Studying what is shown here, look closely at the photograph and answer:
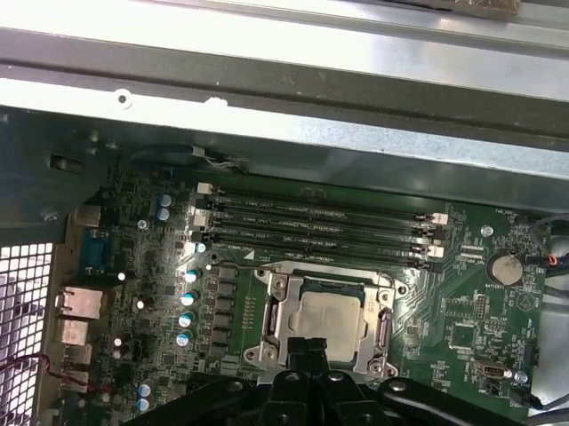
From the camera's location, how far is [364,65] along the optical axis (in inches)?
10.27

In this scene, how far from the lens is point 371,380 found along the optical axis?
0.227 meters

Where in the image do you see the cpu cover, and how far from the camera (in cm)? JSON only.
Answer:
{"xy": [282, 311], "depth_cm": 22.6}

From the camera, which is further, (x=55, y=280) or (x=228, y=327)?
(x=228, y=327)

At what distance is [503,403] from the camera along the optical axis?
9.22 inches

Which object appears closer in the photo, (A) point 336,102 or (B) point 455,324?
(A) point 336,102

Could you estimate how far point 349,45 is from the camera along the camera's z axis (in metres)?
0.261

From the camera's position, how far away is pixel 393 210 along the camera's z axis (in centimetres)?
23.2

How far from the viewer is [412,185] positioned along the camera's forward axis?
0.651 feet

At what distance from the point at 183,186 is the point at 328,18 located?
0.164 meters

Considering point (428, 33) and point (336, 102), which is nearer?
point (336, 102)

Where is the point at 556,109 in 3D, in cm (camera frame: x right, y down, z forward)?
(6.6, -2.6, 8.4)

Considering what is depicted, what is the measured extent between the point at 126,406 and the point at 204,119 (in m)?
0.227

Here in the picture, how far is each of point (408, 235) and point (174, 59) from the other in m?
0.189

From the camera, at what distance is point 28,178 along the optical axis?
0.138m

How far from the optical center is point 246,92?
0.085 meters

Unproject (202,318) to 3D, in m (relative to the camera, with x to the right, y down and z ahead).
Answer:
(-0.053, 0.067, 0.233)

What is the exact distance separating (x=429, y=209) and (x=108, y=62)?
207 millimetres
